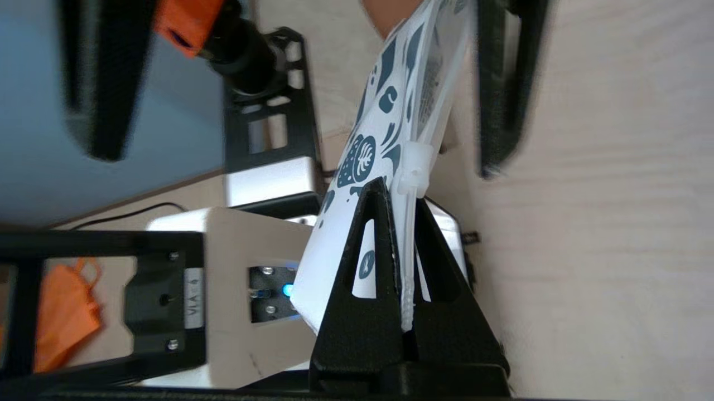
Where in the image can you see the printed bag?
(385, 111)

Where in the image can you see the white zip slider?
[413,165]

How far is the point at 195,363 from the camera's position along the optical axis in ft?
0.80

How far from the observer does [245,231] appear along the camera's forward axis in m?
0.32

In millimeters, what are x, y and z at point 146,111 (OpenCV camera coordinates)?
(-581, -243, 982)

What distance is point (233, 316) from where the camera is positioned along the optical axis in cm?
28.2

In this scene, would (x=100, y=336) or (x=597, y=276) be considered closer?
(x=597, y=276)

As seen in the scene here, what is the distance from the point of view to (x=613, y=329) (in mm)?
220

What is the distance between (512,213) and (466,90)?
113mm

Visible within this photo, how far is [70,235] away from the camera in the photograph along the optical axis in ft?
0.71

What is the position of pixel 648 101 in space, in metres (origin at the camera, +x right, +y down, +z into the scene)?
(0.201, -0.068, 0.248)

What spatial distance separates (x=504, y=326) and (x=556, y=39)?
22.3 cm

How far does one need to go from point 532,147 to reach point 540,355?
0.15 m

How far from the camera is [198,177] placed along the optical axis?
1.47m

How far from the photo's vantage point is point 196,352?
0.802ft

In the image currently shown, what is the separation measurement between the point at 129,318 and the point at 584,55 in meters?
0.38

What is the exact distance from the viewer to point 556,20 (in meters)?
0.28

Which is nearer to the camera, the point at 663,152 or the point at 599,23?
the point at 663,152

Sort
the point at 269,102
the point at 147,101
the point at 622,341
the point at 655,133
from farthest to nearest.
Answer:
1. the point at 147,101
2. the point at 269,102
3. the point at 655,133
4. the point at 622,341
